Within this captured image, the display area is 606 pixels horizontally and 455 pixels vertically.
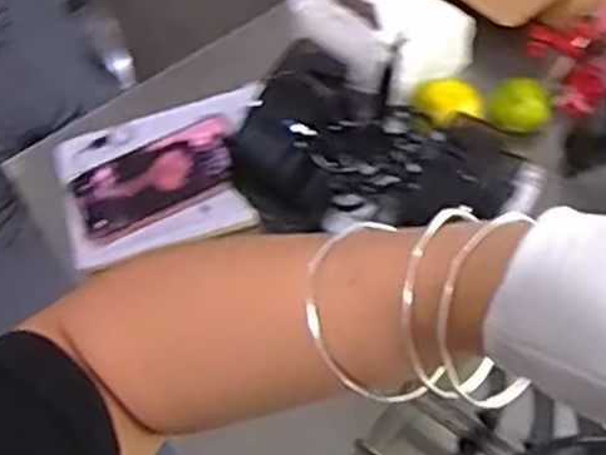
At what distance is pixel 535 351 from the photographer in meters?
0.248

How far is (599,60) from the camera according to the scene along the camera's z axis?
80.1cm

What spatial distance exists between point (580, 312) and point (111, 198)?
618mm

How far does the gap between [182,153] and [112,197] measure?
77mm

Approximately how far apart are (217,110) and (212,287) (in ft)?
1.623

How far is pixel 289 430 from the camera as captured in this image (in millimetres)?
825

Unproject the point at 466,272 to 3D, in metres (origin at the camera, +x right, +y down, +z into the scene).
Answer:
(0.053, 0.015, 0.275)

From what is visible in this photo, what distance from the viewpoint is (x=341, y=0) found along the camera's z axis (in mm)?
794

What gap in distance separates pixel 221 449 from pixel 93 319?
0.475 metres

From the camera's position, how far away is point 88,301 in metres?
0.379

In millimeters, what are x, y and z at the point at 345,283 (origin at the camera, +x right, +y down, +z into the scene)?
(16, 20, 309)

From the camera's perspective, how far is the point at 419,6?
0.798 meters

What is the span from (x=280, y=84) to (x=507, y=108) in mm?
260

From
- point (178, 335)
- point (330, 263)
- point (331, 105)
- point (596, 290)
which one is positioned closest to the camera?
point (596, 290)

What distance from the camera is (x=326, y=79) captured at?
24.59 inches

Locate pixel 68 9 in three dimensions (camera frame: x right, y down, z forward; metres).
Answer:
(-0.518, -0.482, 1.879)

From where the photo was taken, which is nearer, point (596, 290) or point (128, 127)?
point (596, 290)

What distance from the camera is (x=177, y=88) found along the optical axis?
0.898m

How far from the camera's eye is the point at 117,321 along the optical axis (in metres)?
0.369

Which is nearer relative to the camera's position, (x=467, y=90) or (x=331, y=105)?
(x=331, y=105)

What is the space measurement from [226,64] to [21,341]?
22.25 inches

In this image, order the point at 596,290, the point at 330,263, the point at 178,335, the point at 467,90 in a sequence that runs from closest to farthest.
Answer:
the point at 596,290, the point at 330,263, the point at 178,335, the point at 467,90
